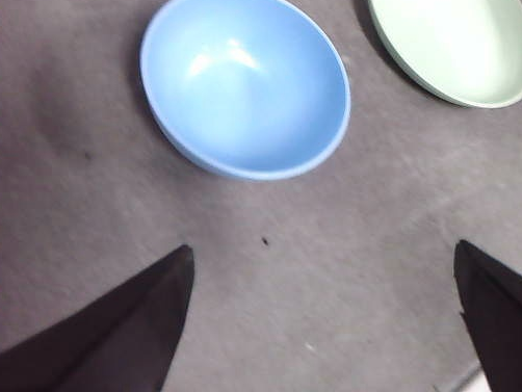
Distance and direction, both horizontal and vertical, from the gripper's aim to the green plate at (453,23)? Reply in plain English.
Adjust 132 mm right and 15 mm up.
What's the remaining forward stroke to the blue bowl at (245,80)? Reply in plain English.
The blue bowl is 242 mm ahead.
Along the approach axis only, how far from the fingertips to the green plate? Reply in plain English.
It's 401 mm.
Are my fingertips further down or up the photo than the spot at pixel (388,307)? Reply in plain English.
In the photo, the fingertips appear further up.
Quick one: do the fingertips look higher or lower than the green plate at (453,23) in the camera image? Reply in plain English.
In the camera image, the fingertips appear lower than the green plate at (453,23).
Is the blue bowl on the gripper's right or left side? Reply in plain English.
Left, I think.
